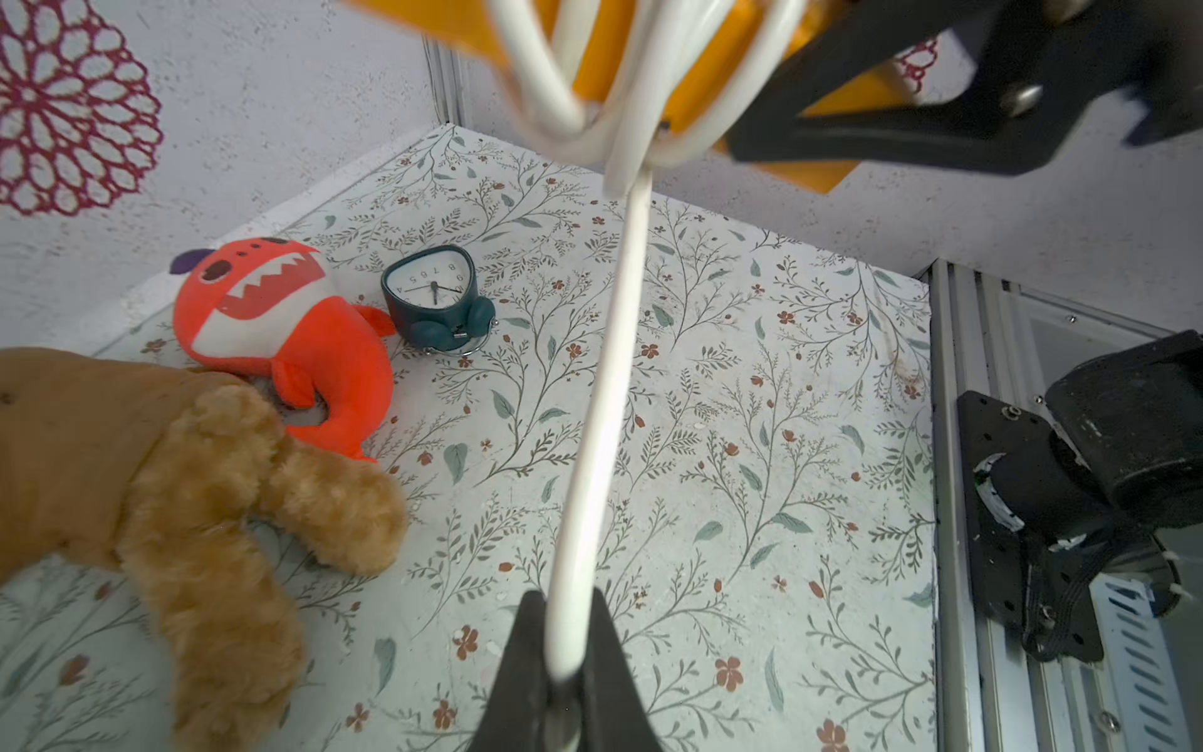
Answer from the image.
If the brown plush toy were slid sideways to the nearer side edge of the photo, which edge would it reach, left or right?
=> Left
Which way does the white dial slide in the picture if it's pulled toward the brown plush toy, left or right?
=> Left
Someone ordered these by distance from the lens, farthest first: the white dial, then the brown plush toy. Is that correct or wrong?
=> Correct
